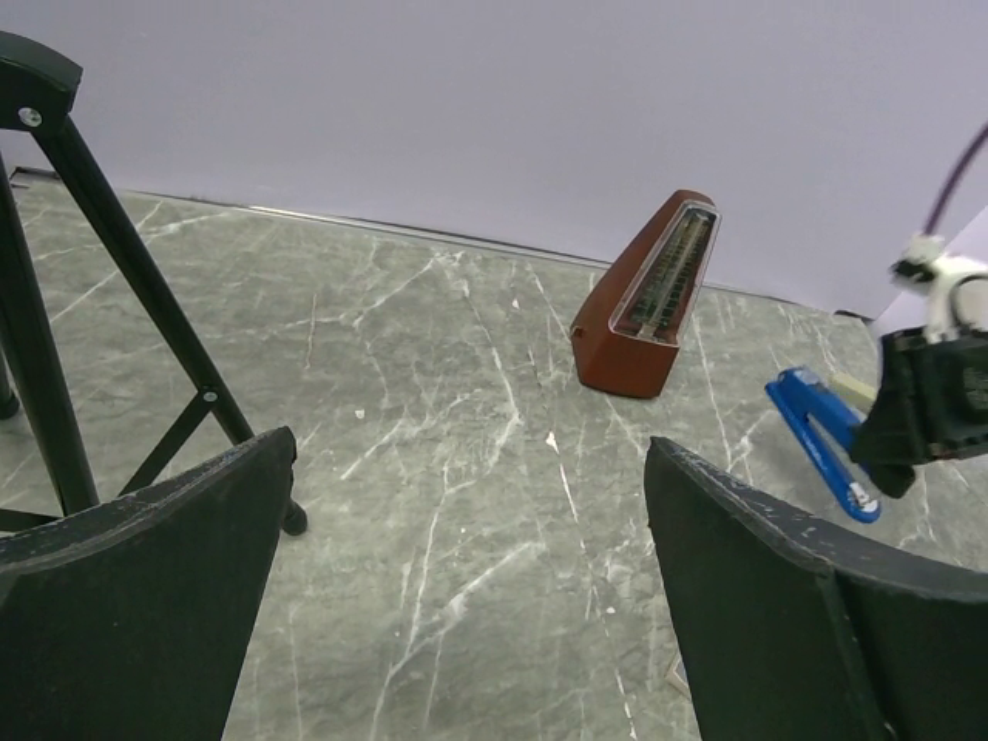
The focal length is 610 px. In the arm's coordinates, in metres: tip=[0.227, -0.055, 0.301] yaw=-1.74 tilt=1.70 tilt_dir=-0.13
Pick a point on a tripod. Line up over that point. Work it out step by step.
Tripod: pixel (39, 81)
Spot straight below the gripper: below the picture
Error right in the picture ≈ -0.145 m
Error up in the picture ≈ 0.097 m
Picture right, in the arm's axes = (cos(yaw), sin(yaw)) = (cos(-1.74), sin(-1.74)) = (-0.168, -0.986)
Picture up, in the arm's axes = (-sin(yaw), cos(yaw)) = (0.986, -0.168)
Move = error right × picture right + error up × picture up = -0.145 × (-0.168, -0.986) + 0.097 × (0.986, -0.168) = (0.120, 0.127) m
New position = tip + move = (0.227, -0.055) + (0.120, 0.127) = (0.347, 0.072) m
Length of the move = √(0.120² + 0.127²) = 0.175 m
Lined up before the move (within 0.02 m)? 0.175 ≥ 0.02, so no
